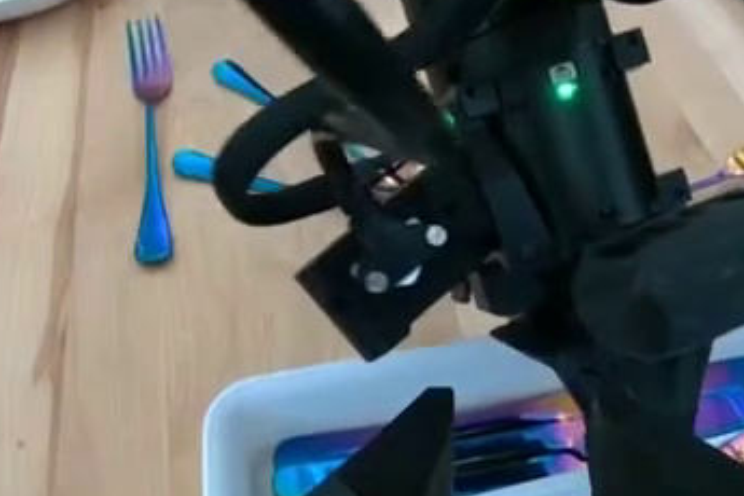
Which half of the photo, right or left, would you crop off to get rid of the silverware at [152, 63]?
left
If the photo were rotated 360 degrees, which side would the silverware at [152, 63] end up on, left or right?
left
